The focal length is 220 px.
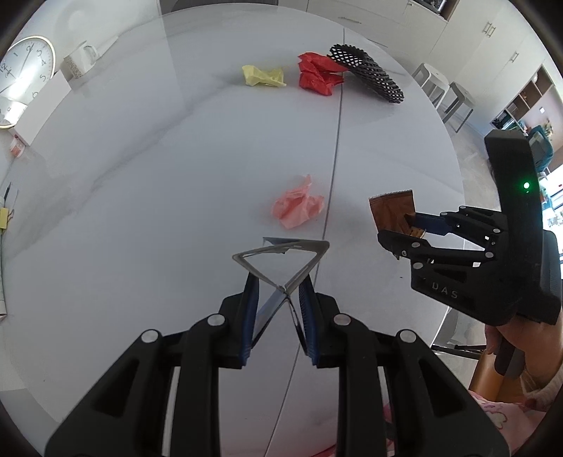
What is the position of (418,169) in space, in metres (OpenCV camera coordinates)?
(0.208, -0.088, 0.259)

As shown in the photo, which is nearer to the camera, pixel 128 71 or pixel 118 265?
pixel 118 265

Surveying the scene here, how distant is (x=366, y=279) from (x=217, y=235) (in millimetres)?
156

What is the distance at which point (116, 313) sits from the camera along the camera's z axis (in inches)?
6.66

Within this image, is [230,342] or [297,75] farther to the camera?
[297,75]

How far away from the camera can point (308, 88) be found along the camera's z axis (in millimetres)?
284

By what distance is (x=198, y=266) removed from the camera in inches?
7.66

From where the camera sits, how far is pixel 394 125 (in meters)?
0.281

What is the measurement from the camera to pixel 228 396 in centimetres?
15.8

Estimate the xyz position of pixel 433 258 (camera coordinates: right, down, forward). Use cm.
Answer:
(11.1, 2.1, 12.3)

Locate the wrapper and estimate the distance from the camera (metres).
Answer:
(390, 211), 0.186 metres

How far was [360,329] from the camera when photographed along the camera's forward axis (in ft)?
0.222

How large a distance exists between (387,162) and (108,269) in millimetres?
365

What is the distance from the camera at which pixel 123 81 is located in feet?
0.911

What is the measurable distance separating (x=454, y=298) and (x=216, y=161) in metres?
0.251

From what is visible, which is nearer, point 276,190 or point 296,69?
point 276,190

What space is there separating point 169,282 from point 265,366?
12.1 centimetres

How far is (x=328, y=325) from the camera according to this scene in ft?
0.245

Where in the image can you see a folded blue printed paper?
(281, 253)
